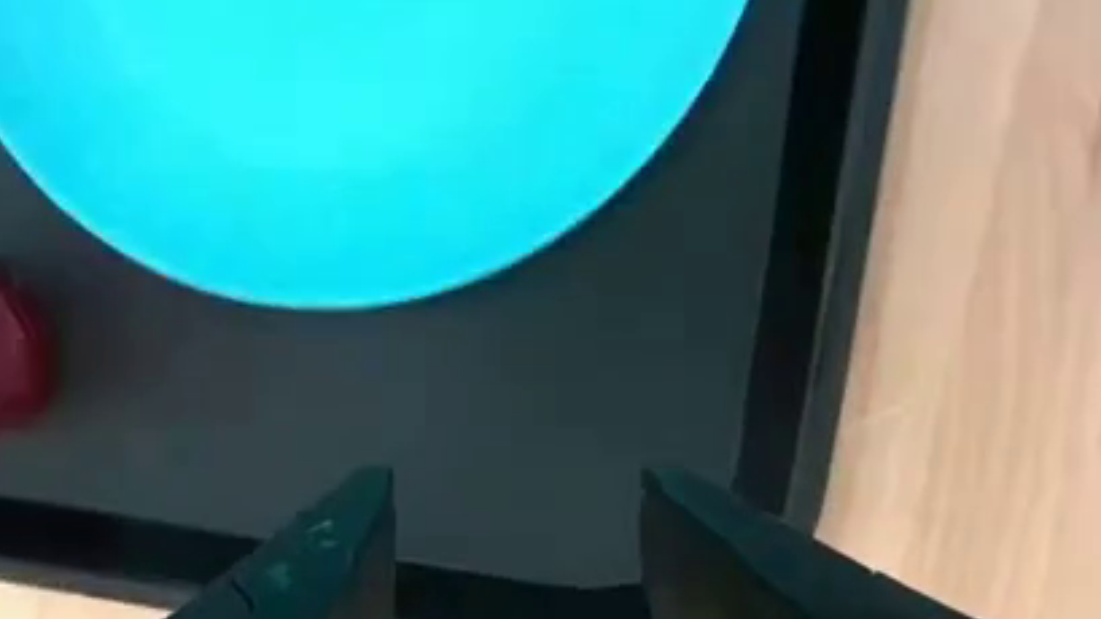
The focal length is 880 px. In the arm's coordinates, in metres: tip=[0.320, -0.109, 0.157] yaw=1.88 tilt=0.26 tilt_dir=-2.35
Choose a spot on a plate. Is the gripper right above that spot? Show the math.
Plate: at (345, 55)
Going straight down, the gripper lands at: (532, 360)
Gap right in the picture ≈ -0.054 m
Gap up in the picture ≈ 0.090 m
Picture right, in the arm's axes = (cos(yaw), sin(yaw)) = (cos(1.88), sin(1.88)) = (-0.304, 0.953)
Picture up, in the arm's axes = (-sin(yaw), cos(yaw)) = (-0.953, -0.304)
Move = gap right * picture right + gap up * picture up = -0.054 * (-0.304, 0.953) + 0.090 * (-0.953, -0.304) = (-0.069, -0.079) m
Target = tip + move = (0.320, -0.109) + (-0.069, -0.079) = (0.251, -0.188) m
Distance to move = sqrt((-0.069)^2 + (-0.079)^2) = 0.105 m
Lined up (within 0.02 m)? 0.105 >= 0.02, so no
